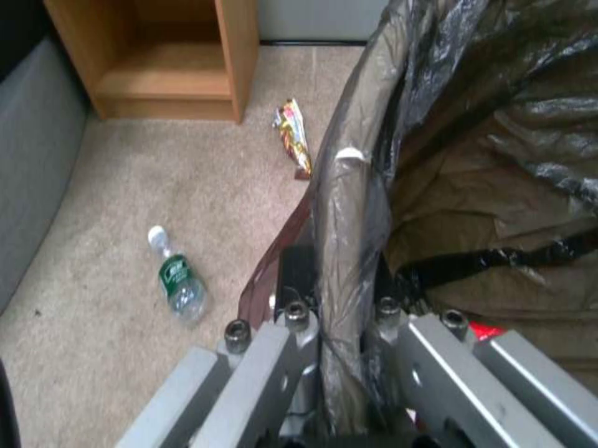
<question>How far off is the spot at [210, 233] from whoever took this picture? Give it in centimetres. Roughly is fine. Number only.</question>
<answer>61</answer>
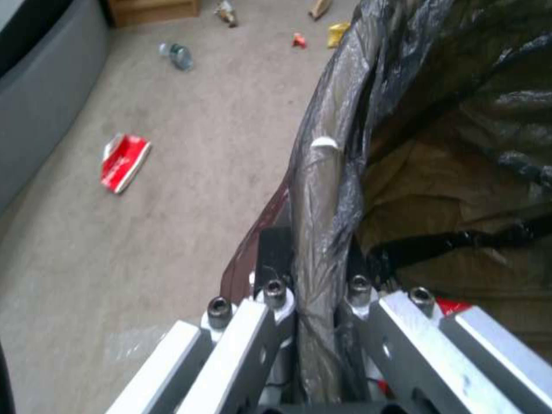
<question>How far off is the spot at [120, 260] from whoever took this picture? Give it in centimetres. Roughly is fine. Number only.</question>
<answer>64</answer>
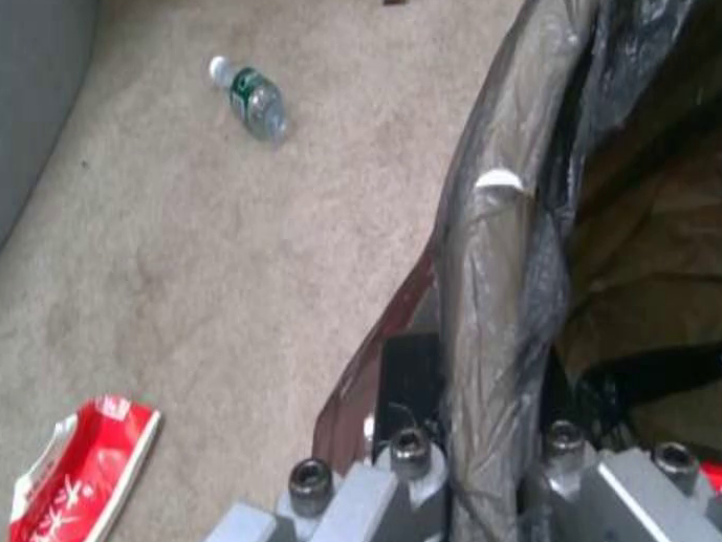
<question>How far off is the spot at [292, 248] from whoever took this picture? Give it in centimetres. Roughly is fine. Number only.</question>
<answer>67</answer>
